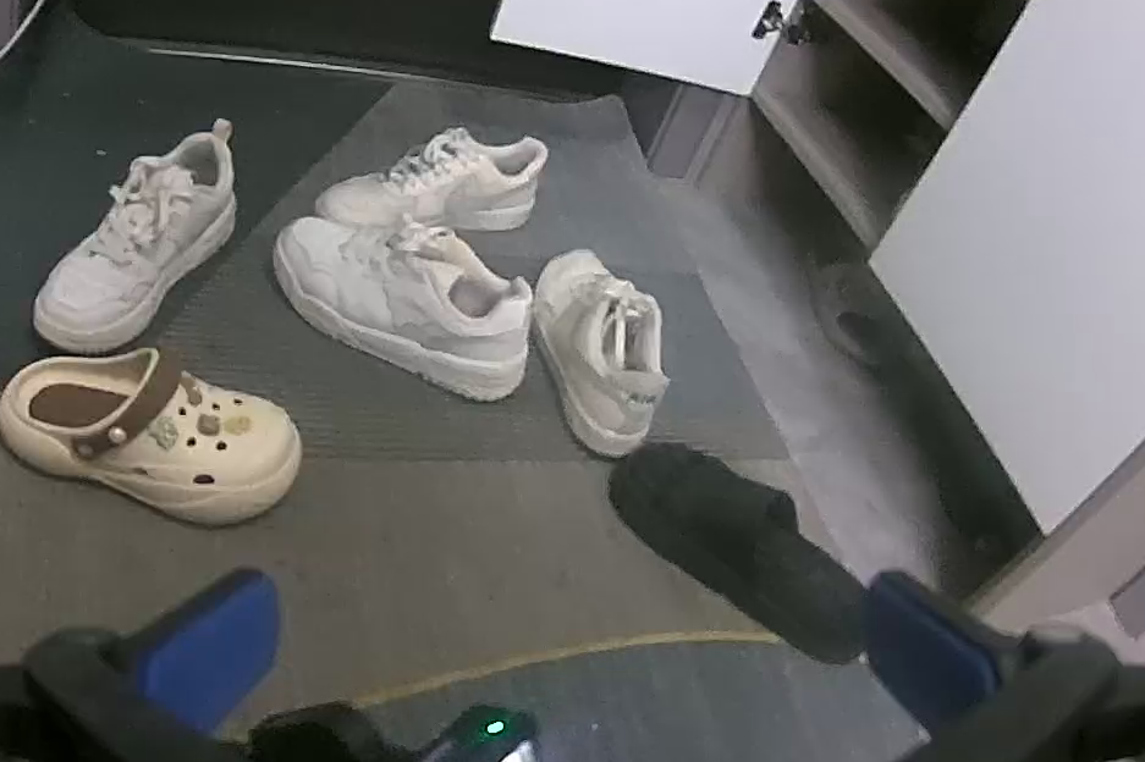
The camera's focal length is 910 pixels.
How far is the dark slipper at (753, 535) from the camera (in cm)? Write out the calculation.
Actual span ≈ 10.8 cm
Edges: (715, 591), (783, 492)
Span in pixels = √((783 − 715)² + (591 − 492)²) = 120 px
Distance = focal length × actual span ÷ span in pixels = 910 × 10.8 ÷ 120 = 81.9 cm
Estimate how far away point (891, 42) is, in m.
1.000
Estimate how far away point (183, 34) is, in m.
1.113
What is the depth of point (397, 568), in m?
0.705
